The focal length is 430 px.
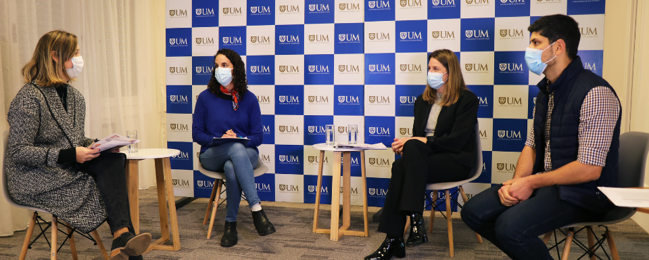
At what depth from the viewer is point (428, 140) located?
8.71 ft

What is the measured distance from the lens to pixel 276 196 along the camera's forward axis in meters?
3.78

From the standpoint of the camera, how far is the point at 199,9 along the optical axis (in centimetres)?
379

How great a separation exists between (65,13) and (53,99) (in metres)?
1.46

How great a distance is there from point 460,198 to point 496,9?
1464mm

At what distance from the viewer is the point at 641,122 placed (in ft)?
9.36

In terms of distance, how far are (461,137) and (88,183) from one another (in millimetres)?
2025

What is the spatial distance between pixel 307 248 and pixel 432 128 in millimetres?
1107

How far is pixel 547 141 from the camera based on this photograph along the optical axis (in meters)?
1.93

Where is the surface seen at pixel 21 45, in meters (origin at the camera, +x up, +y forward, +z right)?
(0.57, 2.90, -2.03)

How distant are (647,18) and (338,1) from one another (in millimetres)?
2128

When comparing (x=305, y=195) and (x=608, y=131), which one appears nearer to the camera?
(x=608, y=131)

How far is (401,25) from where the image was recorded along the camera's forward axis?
3.42 meters

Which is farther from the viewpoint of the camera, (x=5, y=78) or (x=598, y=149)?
(x=5, y=78)

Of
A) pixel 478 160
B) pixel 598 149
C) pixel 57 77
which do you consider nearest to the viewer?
pixel 598 149

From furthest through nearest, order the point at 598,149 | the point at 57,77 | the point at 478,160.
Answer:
the point at 478,160
the point at 57,77
the point at 598,149

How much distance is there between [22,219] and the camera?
2.93m

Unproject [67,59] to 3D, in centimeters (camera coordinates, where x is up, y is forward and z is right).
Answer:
(36, 220, -131)

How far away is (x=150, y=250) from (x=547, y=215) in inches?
85.6

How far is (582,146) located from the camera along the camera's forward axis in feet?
5.56

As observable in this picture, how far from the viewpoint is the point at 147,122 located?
172 inches

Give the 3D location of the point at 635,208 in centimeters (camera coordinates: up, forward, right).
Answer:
(-27, 149, 107)

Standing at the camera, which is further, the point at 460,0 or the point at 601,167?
the point at 460,0
